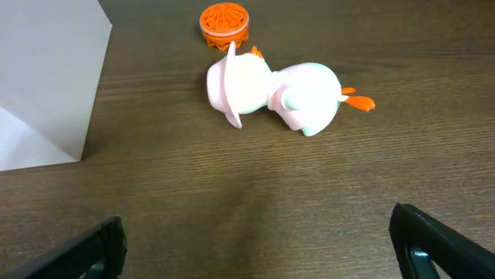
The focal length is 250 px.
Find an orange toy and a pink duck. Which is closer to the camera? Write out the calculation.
Orange toy: at (224, 22), depth ~ 25.8 cm
Pink duck: at (270, 88), depth ~ 19.3 cm
Compare the depths: 19.3 < 25.8
Closer: pink duck
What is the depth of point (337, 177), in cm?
19.2
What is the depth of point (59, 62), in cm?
19.8
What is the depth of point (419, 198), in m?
0.181
